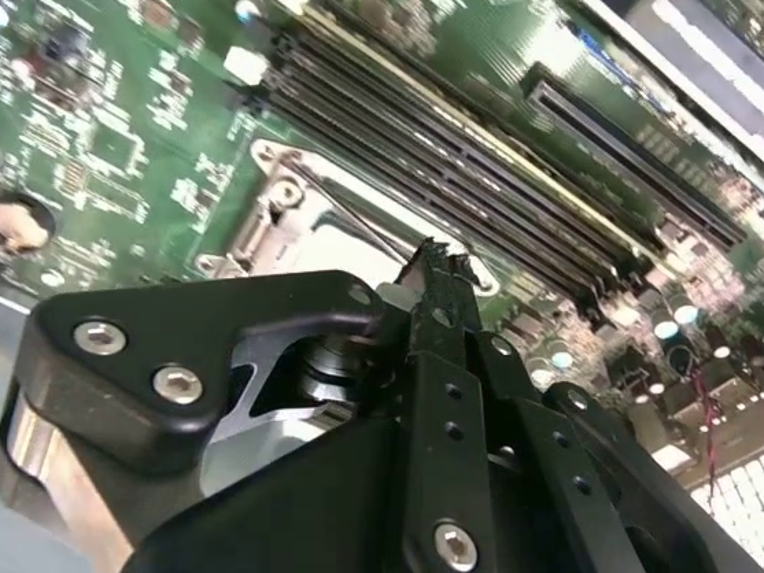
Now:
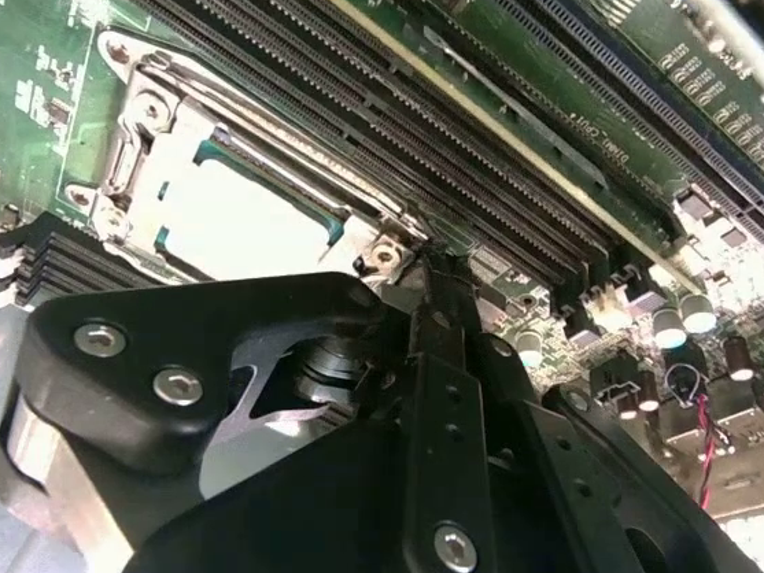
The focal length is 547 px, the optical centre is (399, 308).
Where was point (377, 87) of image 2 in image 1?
[451, 164]
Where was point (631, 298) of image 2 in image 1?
[636, 295]
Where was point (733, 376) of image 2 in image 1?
[716, 354]
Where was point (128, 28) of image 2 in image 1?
[273, 137]
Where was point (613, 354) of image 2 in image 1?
[624, 351]
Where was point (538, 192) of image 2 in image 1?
[562, 228]
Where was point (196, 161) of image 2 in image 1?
[313, 228]
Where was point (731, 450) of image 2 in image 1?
[724, 418]
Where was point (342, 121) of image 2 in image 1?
[425, 190]
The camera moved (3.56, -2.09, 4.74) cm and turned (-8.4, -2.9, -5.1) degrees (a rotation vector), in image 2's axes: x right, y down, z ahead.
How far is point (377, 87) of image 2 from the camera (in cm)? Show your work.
Same point in image 1: (451, 164)
Lens distortion: small
Corrected for the turn = (451, 164) rotated by (8.4, 2.9, 5.1) degrees = (500, 80)
Shift in x = 500 - 377 = 123 px
Pixels from centre = 500 - 399 = 101 px
Depth = (focal length · move right - pixels from centre · move ahead) / shift = (547 · 3.56 - 101 · 4.74) / 123 = (1947.32 - 478.74) / 123 = 1468.58 / 123 = 11.9 cm
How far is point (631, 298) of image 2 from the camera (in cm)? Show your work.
Same point in image 1: (636, 295)
Lens distortion: small
Corrected for the turn = (636, 295) rotated by (8.4, 2.9, 5.1) degrees = (677, 236)
Shift in y = 236 - 298 = -62 px
Pixels from centre = 236 - 308 = -72 px
Depth = (focal length · move down - pixels from centre · move ahead) / shift = (547 · (-2.09) - (-72) · 4.74) / (-62) = (-1143.23 - (-341.28)) / (-62) = -801.95 / (-62) = 12.9 cm
